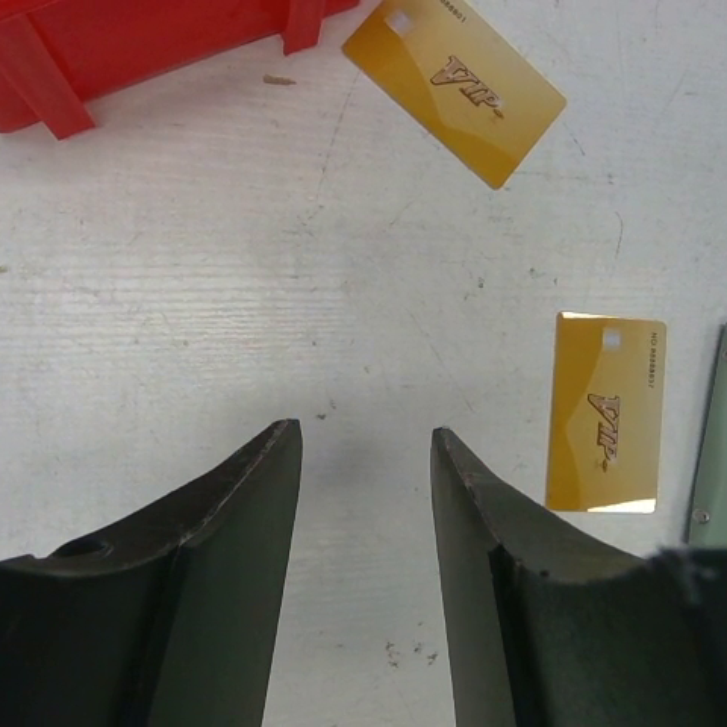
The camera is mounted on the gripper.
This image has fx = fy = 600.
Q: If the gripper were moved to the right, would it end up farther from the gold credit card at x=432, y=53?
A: No
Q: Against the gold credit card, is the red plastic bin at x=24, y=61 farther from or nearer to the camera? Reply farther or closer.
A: closer
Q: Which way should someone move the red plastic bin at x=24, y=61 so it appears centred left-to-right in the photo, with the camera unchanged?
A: right
